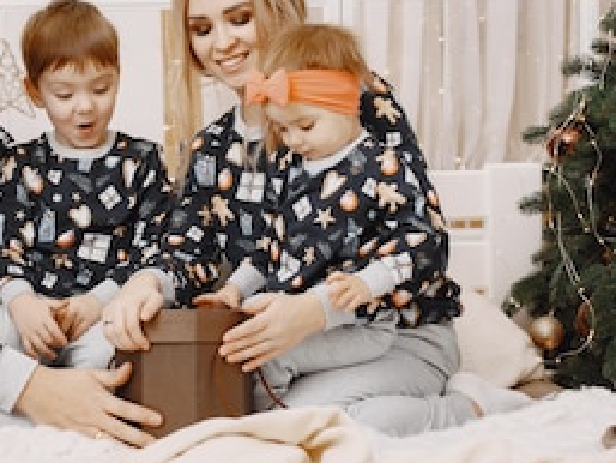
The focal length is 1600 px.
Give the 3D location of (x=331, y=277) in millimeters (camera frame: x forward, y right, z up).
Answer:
(2259, 33, -63)

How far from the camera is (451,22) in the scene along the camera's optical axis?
3.42m

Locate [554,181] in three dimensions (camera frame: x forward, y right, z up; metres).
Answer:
(2.88, 0.43, 0.09)

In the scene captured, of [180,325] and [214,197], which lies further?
[214,197]

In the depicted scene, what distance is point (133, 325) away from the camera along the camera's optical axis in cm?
212

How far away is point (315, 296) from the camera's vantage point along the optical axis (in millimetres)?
2240

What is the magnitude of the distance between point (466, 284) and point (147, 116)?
0.75 metres

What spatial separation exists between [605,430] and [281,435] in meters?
0.55

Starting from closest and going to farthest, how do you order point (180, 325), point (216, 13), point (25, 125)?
1. point (180, 325)
2. point (216, 13)
3. point (25, 125)

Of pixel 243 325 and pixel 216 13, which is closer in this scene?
pixel 243 325

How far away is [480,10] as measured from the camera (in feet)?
11.2

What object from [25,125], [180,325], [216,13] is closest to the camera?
[180,325]

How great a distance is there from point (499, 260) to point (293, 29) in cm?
76

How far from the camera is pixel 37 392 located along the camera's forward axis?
2133 millimetres

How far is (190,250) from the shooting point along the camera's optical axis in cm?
252

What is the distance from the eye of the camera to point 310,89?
7.66ft

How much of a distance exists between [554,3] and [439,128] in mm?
364

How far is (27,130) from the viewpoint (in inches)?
125

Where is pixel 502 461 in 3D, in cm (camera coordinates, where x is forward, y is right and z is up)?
(159, 18, -22)

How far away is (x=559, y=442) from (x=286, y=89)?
2.05 ft

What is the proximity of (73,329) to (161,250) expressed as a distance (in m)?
0.22

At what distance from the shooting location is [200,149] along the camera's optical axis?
8.49 feet
